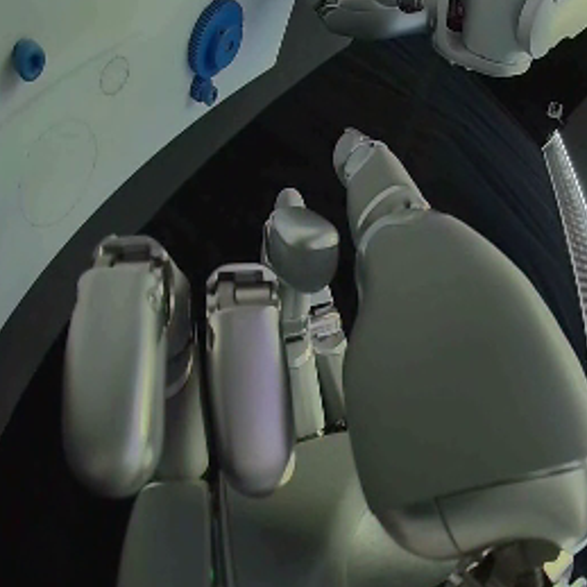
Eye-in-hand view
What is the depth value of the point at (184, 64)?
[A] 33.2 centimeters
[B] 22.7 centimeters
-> B
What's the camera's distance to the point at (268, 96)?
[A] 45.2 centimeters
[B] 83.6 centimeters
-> A
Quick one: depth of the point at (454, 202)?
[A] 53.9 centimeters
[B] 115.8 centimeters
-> B
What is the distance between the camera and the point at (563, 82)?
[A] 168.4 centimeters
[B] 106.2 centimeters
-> A
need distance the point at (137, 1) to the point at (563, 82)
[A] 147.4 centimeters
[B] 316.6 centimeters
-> B
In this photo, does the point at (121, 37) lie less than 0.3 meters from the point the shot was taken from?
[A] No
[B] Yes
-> B
